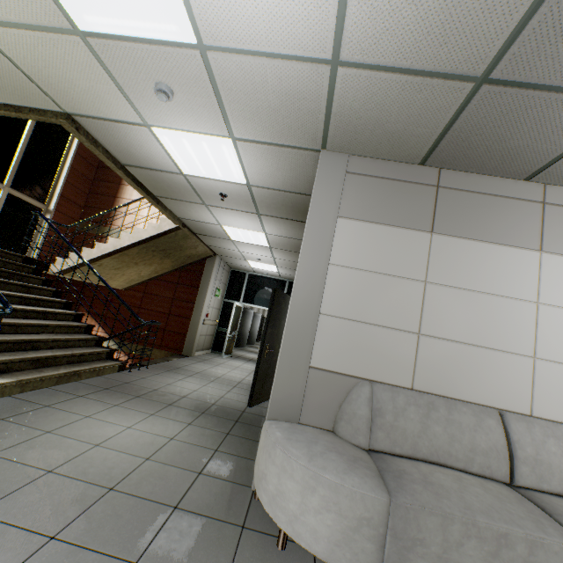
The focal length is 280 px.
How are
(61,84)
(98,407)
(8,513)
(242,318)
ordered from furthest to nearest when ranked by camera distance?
1. (242,318)
2. (98,407)
3. (61,84)
4. (8,513)

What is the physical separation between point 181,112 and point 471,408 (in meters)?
3.82

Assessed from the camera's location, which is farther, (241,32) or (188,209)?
(188,209)

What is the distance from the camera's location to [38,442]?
2.44 meters

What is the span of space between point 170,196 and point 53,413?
11.9ft

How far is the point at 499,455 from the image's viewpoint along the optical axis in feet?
7.06

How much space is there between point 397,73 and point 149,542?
3441 millimetres

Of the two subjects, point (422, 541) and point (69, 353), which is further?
point (69, 353)

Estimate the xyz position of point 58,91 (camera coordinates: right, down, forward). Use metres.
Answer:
(-2.32, -1.97, 2.93)

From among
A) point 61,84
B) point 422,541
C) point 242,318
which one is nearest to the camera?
point 422,541

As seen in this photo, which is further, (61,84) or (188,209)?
(188,209)

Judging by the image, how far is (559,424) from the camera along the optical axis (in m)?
2.31

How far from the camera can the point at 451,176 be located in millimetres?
2854

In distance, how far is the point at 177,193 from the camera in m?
4.89

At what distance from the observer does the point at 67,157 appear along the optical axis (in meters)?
8.92

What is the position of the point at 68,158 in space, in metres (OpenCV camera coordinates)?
(-6.76, -3.89, 8.91)

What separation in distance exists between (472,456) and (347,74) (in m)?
3.02

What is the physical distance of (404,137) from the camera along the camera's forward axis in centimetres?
255

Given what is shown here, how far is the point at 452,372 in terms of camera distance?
2.52m

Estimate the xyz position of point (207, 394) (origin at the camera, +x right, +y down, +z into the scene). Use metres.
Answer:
(-1.31, 2.00, 4.97)

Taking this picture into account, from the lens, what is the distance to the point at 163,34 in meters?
2.06

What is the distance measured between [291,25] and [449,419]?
3.09 meters

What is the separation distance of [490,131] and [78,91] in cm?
387
